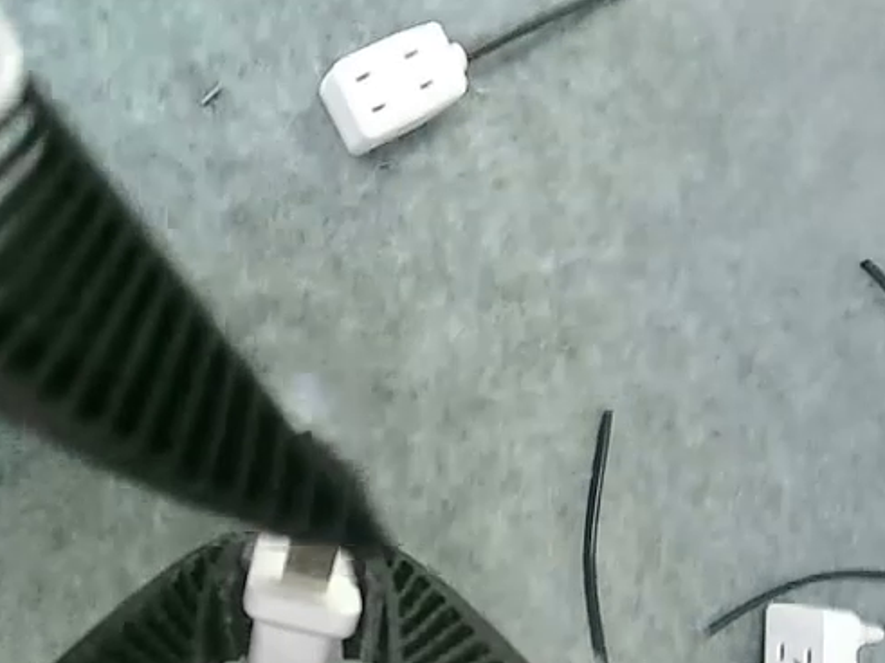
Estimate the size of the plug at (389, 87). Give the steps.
Physical size: about 5.7 cm
Opposite edges: (332, 116), (463, 51)
Apparent size = sqrt((463 - 332)^2 + (116 - 51)^2) = 146 px
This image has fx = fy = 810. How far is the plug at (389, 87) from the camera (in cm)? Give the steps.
Distance from the camera = focal length * physical size / apparent size = 810 * 5.7 / 146 = 31.6 cm
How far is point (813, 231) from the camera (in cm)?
39.4
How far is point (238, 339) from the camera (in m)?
0.291
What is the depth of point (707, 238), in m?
0.370
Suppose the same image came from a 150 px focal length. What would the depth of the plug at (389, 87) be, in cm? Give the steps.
Distance from the camera = focal length * physical size / apparent size = 150 * 5.7 / 146 = 5.9 cm
